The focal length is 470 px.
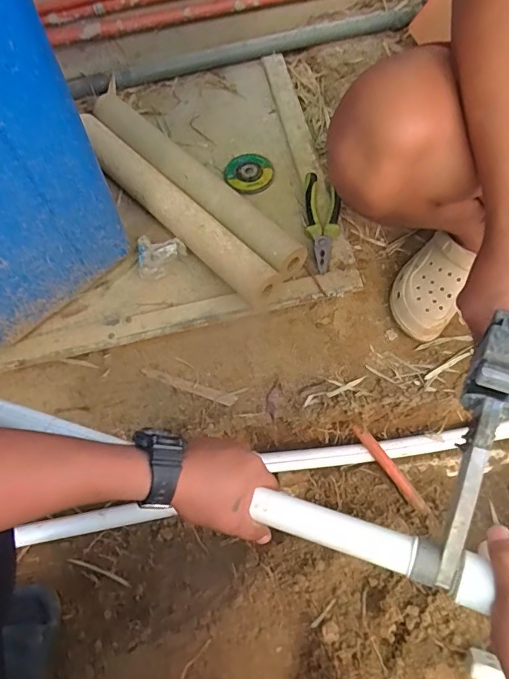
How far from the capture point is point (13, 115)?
1.685 feet

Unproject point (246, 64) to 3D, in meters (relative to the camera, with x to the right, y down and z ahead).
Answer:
(-0.014, -0.566, 0.989)

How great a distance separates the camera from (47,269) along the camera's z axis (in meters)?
0.662

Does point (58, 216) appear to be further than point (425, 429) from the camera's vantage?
No

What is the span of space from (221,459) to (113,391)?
389mm

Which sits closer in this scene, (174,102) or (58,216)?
(58,216)

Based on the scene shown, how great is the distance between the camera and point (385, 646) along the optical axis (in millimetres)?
608

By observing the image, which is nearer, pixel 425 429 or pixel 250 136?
pixel 425 429

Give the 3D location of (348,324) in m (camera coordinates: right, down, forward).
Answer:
(0.162, -0.024, 0.786)

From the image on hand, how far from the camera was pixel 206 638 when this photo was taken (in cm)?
59.3

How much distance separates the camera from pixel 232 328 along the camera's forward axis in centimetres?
76.7

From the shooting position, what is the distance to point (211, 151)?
2.888 ft

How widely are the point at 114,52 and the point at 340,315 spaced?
694 mm

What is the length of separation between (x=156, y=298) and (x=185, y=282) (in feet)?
0.169

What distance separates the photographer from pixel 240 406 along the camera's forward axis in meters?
0.763

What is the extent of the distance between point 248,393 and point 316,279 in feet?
0.712

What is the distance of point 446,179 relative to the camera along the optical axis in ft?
1.526

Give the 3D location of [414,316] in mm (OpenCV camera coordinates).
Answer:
(265, -37, 759)

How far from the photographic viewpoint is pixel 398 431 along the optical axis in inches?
32.26

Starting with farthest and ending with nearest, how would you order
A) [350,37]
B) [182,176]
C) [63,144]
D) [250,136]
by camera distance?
[350,37] > [250,136] > [182,176] > [63,144]

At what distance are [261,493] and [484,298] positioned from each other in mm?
279

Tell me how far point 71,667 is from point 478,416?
1.909 ft

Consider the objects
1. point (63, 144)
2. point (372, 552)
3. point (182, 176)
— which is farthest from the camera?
point (182, 176)
